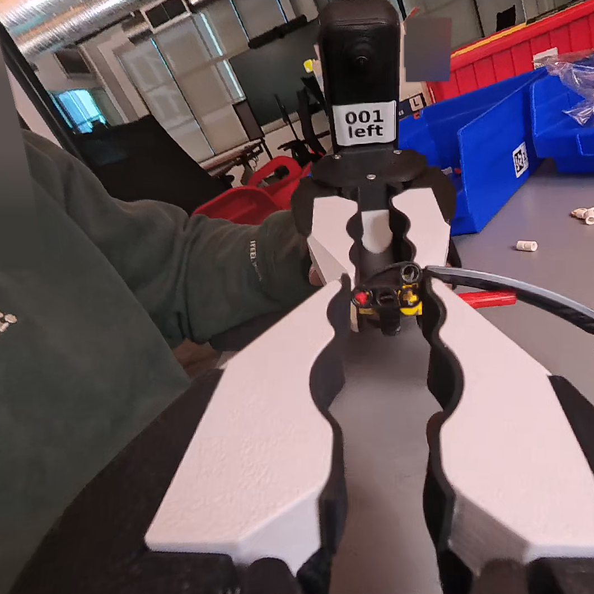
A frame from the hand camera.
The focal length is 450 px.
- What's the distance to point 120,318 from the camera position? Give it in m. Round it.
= 0.38
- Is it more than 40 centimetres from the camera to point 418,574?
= No
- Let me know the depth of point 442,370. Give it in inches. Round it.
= 4
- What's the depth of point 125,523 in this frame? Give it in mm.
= 70
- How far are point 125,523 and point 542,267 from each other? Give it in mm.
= 338
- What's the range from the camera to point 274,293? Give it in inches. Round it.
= 16
